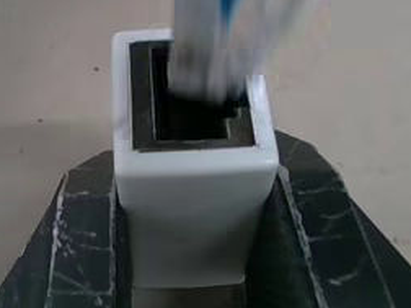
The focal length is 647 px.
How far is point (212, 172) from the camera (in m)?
0.073
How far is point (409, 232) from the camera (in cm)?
9.5
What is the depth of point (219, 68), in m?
0.068
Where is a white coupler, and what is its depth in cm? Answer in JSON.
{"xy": [194, 177], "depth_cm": 7.3}
